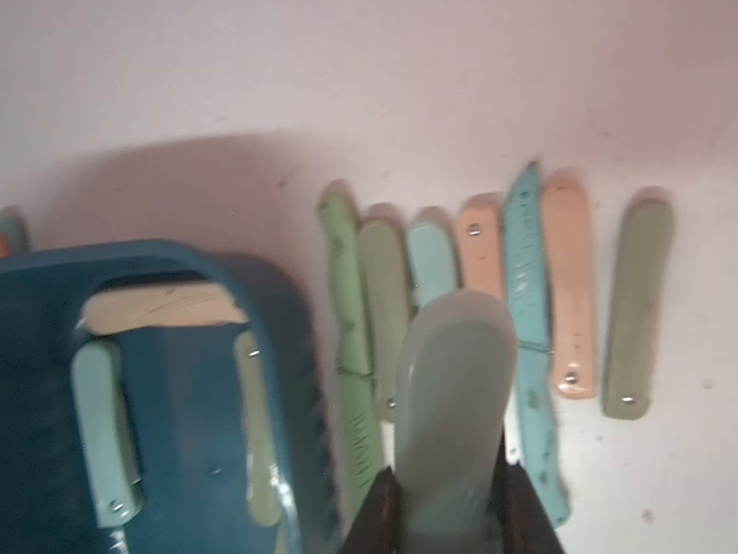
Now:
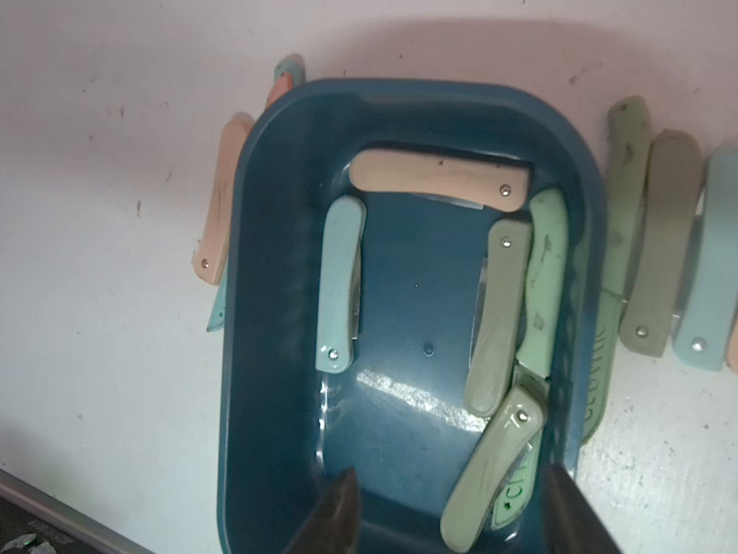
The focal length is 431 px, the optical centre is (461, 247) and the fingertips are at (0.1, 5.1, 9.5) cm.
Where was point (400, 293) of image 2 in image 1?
[173, 423]
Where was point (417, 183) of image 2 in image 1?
[152, 317]
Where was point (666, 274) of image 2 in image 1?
[396, 347]
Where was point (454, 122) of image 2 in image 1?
[152, 263]
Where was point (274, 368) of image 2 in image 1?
[38, 547]
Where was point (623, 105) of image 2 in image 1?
[323, 203]
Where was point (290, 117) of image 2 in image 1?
out of view
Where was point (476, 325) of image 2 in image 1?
[246, 437]
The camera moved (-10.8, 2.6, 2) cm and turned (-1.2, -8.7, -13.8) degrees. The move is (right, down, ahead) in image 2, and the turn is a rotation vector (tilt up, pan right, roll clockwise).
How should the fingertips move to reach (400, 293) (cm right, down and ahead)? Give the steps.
Same point in image 1: (173, 423)
Lens distortion: small
With the camera's turn undone = (173, 423) rotated by (1.2, 8.7, 13.8) degrees = (232, 339)
Parallax in x = 232 − 400 = -168 px
Pixels from centre = 232 − 461 = -229 px
Depth = (focal length × move right − pixels from centre × move ahead) / parallax = (431 × (-10.8) − (-229) × 2) / (-168) = (-4654.8 − (-458)) / (-168) = -4196.8 / (-168) = 25.0 cm
Right of the camera ≈ -3.5 cm
Down from the camera ≈ 2.5 cm
From the fingertips = (right, down, depth) − fingertips = (-3.5, 2.5, 25.0) − (0.1, 5.1, 9.5) = (-3.6, -2.6, 15.5) cm
Between the fingers? no
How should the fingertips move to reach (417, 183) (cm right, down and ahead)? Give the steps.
Same point in image 1: (152, 317)
Lens distortion: small
With the camera's turn undone = (152, 317) rotated by (1.2, 8.7, 13.8) degrees = (236, 241)
Parallax in x = 236 − 417 = -181 px
Pixels from centre = 236 − 461 = -225 px
Depth = (focal length × move right − pixels from centre × move ahead) / parallax = (431 × (-10.8) − (-225) × 2) / (-181) = (-4654.8 − (-450)) / (-181) = -4204.8 / (-181) = 23.2 cm
Right of the camera ≈ -2.3 cm
Down from the camera ≈ -3.2 cm
From the fingertips = (right, down, depth) − fingertips = (-2.3, -3.2, 23.2) − (0.1, 5.1, 9.5) = (-2.4, -8.3, 13.7) cm
Between the fingers? no
